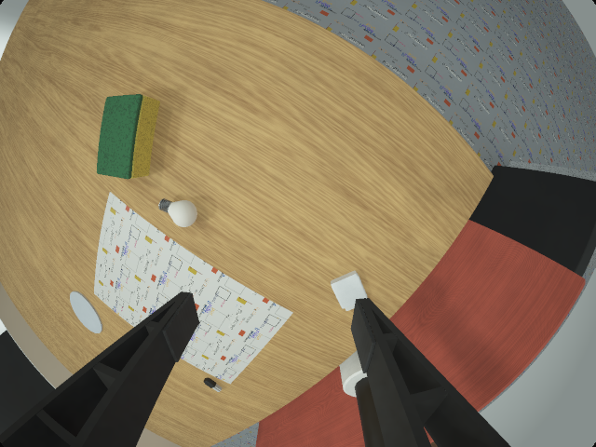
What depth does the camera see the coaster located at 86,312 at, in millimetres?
about 298 millimetres
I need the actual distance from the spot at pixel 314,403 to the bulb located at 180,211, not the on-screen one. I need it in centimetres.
about 75.7 centimetres
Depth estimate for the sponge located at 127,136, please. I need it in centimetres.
about 18.1 centimetres
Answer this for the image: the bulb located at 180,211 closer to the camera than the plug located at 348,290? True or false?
true
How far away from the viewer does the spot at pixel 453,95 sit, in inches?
about 38.2 inches
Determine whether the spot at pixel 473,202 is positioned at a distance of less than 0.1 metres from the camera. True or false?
false
